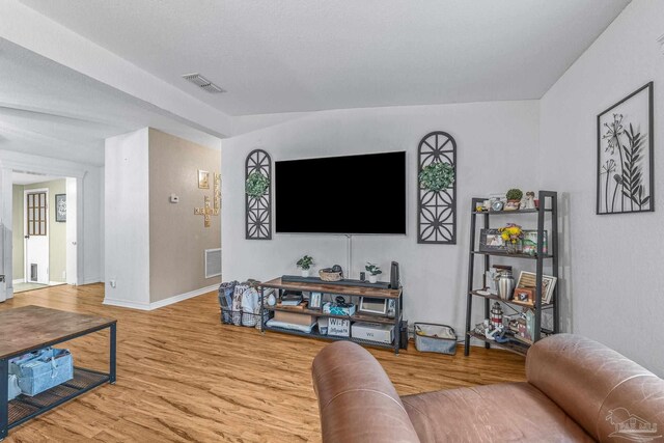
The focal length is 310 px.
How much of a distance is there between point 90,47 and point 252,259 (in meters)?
2.40

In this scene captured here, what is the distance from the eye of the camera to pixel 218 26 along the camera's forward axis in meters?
1.93

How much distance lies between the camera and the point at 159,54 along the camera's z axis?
227cm

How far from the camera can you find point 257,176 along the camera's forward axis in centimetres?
360

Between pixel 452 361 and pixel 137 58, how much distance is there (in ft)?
11.4

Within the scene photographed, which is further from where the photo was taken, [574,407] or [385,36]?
[385,36]

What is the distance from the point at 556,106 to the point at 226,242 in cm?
362

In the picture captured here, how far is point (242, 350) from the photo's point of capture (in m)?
2.81

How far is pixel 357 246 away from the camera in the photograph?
329cm

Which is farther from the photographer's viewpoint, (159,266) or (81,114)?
(159,266)

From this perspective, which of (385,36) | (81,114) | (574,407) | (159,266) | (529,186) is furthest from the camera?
(159,266)

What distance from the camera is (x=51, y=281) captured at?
6.09 metres

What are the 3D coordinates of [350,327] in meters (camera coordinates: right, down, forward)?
(0.17, 1.01, 2.97)

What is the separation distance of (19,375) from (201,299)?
257 cm

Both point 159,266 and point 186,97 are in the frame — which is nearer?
point 186,97

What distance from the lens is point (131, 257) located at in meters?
4.18

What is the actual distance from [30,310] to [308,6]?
9.69ft

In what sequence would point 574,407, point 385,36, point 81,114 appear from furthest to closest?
1. point 81,114
2. point 385,36
3. point 574,407

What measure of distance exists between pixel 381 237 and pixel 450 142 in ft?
3.75

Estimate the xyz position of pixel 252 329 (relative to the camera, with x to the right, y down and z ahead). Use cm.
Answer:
(-85, 116, 333)

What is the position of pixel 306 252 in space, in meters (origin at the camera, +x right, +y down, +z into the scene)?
(-0.29, 0.35, 3.48)

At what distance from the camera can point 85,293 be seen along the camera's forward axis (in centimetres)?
509

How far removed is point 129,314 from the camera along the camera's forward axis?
382 cm
